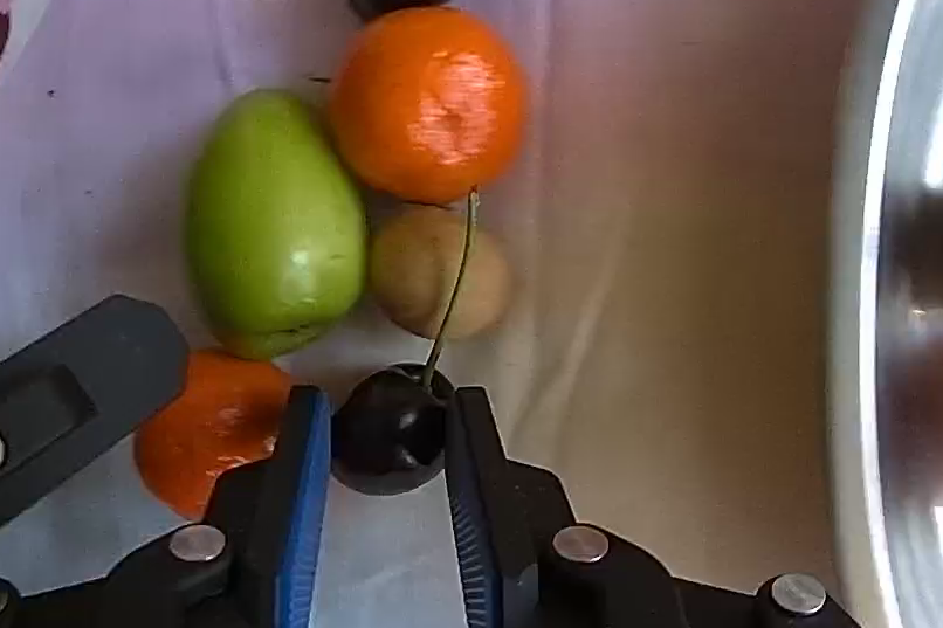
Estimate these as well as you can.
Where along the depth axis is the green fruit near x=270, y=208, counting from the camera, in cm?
approximately 12.6 centimeters

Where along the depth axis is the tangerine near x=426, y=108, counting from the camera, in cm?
approximately 12.5 centimeters

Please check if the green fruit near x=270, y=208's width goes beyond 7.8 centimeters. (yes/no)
no

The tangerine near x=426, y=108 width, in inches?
approximately 1.4 inches

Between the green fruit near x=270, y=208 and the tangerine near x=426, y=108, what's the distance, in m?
approximately 0.033 meters

